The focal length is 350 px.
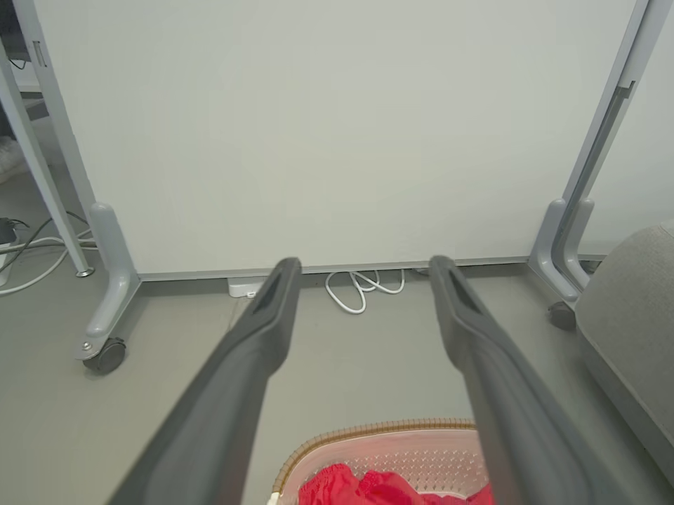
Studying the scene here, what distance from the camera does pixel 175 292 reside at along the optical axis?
836 mm

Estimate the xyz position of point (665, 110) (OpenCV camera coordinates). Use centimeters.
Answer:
(69.5, -30.3, 62.5)

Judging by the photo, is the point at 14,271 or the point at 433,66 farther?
the point at 14,271

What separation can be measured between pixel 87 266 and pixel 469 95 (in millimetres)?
959

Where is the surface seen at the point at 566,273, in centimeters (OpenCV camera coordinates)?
(58.1, 5.5, 80.6)

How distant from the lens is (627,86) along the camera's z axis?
1.966 ft

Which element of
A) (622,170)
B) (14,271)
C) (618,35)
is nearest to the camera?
(618,35)

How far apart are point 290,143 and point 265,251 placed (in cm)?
24.5

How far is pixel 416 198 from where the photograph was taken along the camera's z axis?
71.0cm

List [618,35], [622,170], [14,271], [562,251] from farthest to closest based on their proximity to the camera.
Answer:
[14,271] > [562,251] > [622,170] > [618,35]

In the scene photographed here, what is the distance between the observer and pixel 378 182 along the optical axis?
2.239ft

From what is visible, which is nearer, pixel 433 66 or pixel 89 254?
pixel 433 66

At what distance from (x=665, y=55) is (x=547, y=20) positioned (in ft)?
0.907

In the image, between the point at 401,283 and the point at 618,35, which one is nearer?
the point at 618,35

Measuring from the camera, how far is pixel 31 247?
989 mm

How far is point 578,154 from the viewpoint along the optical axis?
67.9 centimetres

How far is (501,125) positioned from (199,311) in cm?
74.3

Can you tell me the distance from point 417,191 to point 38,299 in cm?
87.1

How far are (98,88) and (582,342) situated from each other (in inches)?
36.46

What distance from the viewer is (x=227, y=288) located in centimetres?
85.2

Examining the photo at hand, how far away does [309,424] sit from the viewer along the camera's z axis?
0.573 meters

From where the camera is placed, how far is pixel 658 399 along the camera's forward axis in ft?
1.378

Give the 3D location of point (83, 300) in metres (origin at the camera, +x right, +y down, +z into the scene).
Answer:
(-0.559, 0.106, 0.815)
